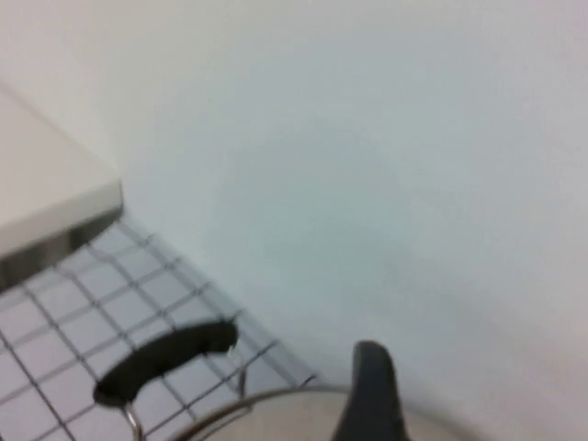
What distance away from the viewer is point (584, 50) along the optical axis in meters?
0.233

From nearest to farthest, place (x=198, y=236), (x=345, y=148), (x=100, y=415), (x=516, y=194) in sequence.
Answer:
(x=516, y=194), (x=345, y=148), (x=100, y=415), (x=198, y=236)

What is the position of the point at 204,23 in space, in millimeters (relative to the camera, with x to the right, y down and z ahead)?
(-59, -148, 404)

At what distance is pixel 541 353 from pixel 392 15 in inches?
8.02

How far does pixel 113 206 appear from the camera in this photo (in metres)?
0.647

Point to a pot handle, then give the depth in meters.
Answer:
(166, 360), 0.290 meters

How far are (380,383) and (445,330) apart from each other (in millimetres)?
281

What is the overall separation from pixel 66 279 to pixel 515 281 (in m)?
0.432

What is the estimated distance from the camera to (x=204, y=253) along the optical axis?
0.552 m

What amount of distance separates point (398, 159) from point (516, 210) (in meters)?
0.074

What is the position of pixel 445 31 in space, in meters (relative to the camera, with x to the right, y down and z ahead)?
(0.078, -0.096, 0.274)

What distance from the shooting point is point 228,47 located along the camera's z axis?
0.396 metres

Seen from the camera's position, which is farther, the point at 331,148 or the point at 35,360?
the point at 35,360

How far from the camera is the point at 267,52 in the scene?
1.213 feet

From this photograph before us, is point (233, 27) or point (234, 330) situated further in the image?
point (233, 27)

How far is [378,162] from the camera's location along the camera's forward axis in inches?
13.40

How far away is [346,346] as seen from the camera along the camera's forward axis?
446 millimetres

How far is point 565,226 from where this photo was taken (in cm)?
27.3
